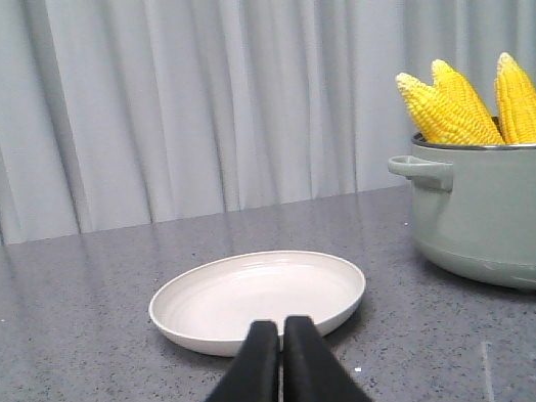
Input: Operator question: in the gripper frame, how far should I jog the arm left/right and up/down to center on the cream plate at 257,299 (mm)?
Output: Left 15 millimeters; down 181 millimeters.
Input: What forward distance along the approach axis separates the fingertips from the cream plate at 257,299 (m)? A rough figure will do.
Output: 0.33 meters.
